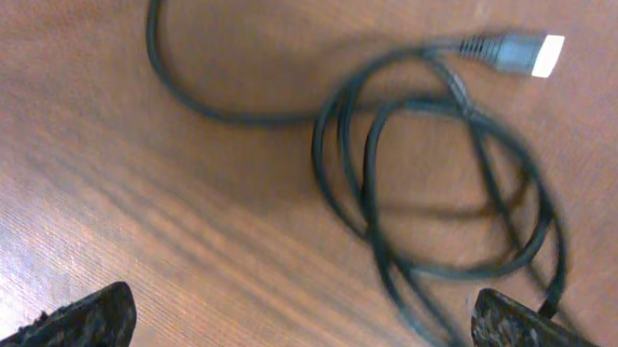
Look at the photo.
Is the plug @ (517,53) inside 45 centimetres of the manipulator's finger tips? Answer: yep
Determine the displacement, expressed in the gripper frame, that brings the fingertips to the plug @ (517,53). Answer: right by 12.6 centimetres / up by 5.2 centimetres / forward by 15.1 centimetres
